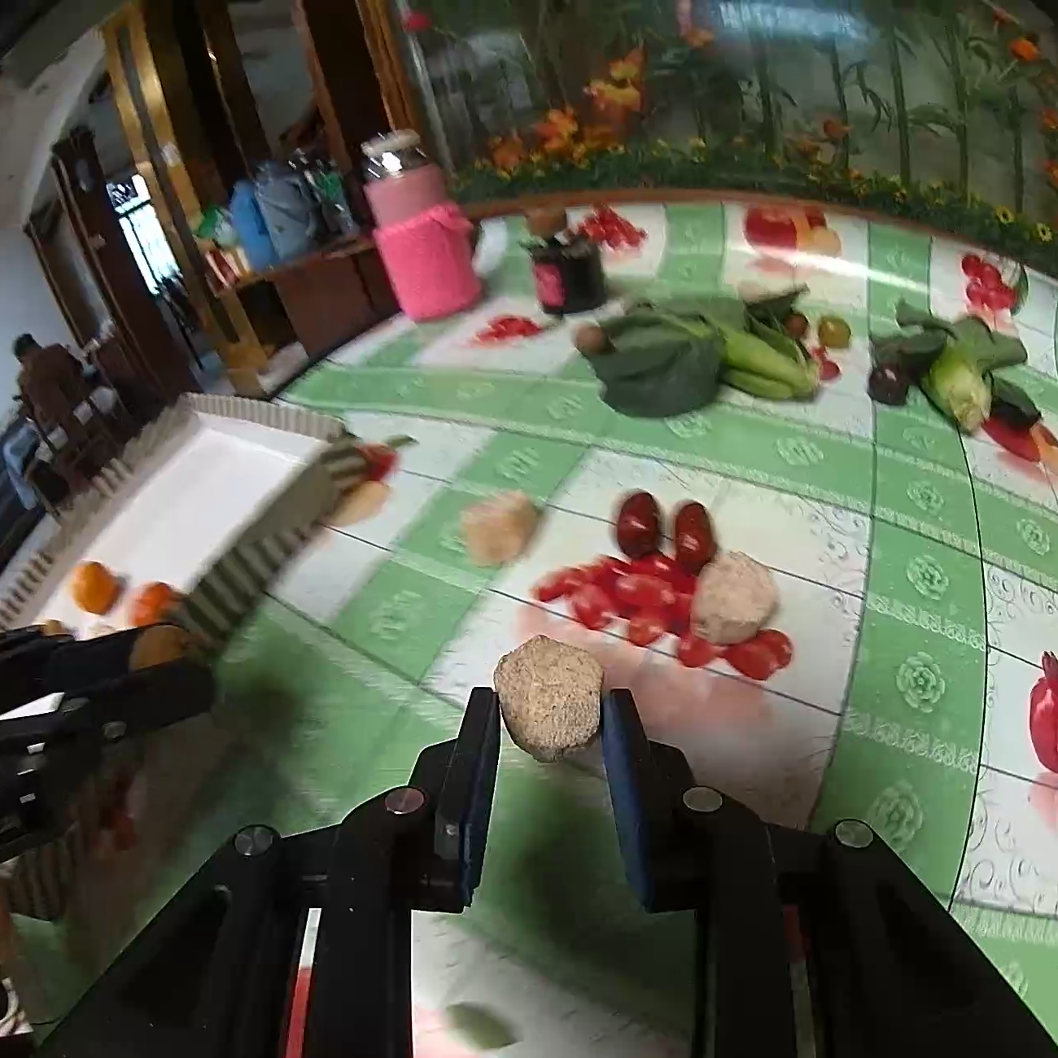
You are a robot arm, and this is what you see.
Ignore everything else; how wide is the beige cut chunk at pixel column 498, row 526 (mm)?

31 millimeters.

distance camera the brown round fruit at pixel column 639, row 519
(in mm)

180 millimeters.

So how far is the beige rough fruit at pixel column 548, row 681 from the beige cut chunk at pixel column 498, row 526 (mm)?

89 millimeters.

Tell me how far into the scene the beige rough fruit at pixel column 548, row 681 sits, measured from the camera. (in mm)

117 millimeters.

